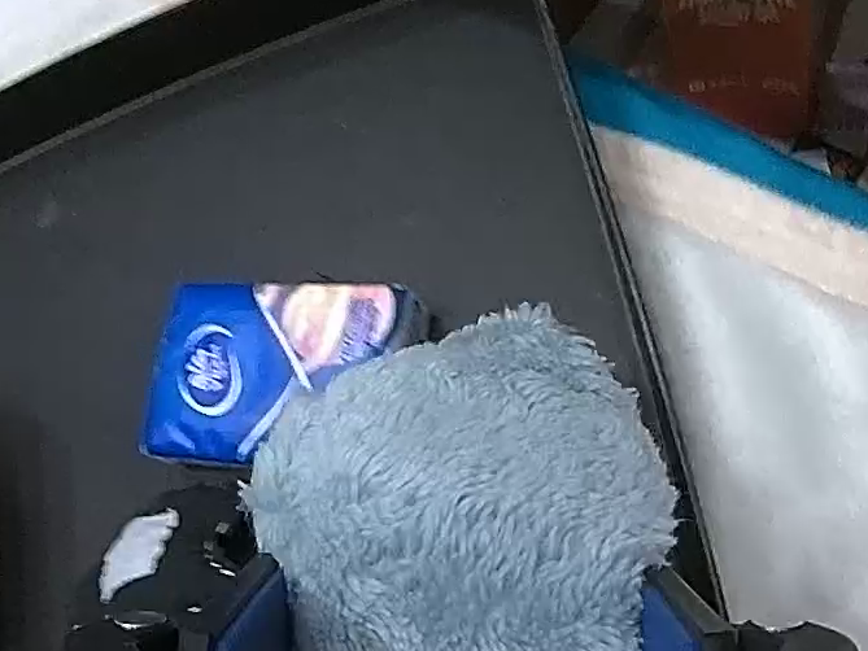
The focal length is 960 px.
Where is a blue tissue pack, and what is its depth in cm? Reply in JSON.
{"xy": [236, 352], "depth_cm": 24.8}
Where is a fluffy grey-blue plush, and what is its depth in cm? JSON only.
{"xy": [467, 510], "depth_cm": 12.6}
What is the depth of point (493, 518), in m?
0.125
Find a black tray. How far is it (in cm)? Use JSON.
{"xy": [366, 106], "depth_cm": 28.9}
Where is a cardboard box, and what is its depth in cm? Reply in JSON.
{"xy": [741, 12], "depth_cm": 63.0}
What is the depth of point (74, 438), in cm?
28.0
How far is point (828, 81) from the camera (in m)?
0.742
